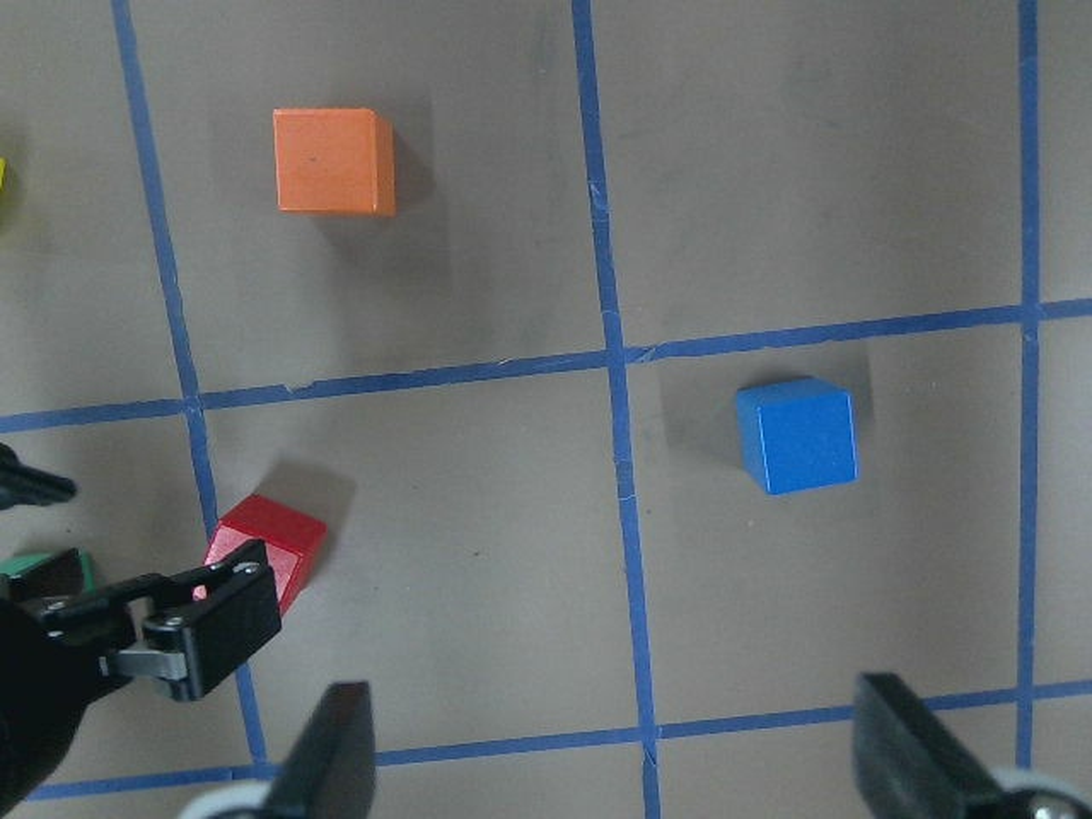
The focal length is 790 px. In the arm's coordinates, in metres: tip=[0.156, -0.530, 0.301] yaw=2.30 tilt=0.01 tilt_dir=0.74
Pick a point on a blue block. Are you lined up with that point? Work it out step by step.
Blue block: pixel (797, 444)
Going straight down, the gripper lands at: (571, 444)
Offset right in the picture ≈ 0.116 m
Offset up in the picture ≈ 0.005 m
Picture right, in the arm's axes = (cos(yaw), sin(yaw)) = (cos(2.30), sin(2.30)) = (-0.666, 0.746)
Picture up, in the arm's axes = (-sin(yaw), cos(yaw)) = (-0.746, -0.666)
Move = offset right · picture right + offset up · picture up = 0.116 · (-0.666, 0.746) + 0.005 · (-0.746, -0.666) = (-0.081, 0.083) m
Target = tip + move = (0.156, -0.530) + (-0.081, 0.083) = (0.075, -0.447) m
Length of the move = √((-0.081)² + 0.083²) = 0.116 m
Lined up (within 0.02 m)? 0.116 ≥ 0.02, so no
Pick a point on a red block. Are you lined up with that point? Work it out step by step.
Red block: pixel (294, 536)
Going straight down, the gripper lands at: (571, 444)
Offset right in the picture ≈ -0.156 m
Offset up in the picture ≈ -0.042 m
Picture right, in the arm's axes = (cos(yaw), sin(yaw)) = (cos(2.30), sin(2.30)) = (-0.666, 0.746)
Picture up, in the arm's axes = (-sin(yaw), cos(yaw)) = (-0.746, -0.666)
Move = offset right · picture right + offset up · picture up = -0.156 · (-0.666, 0.746) + (-0.042) · (-0.746, -0.666) = (0.135, -0.088) m
Target = tip + move = (0.156, -0.530) + (0.135, -0.088) = (0.291, -0.618) m
Length of the move = √(0.135² + (-0.088)²) = 0.161 m
Lined up (within 0.02 m)? 0.161 ≥ 0.02, so no
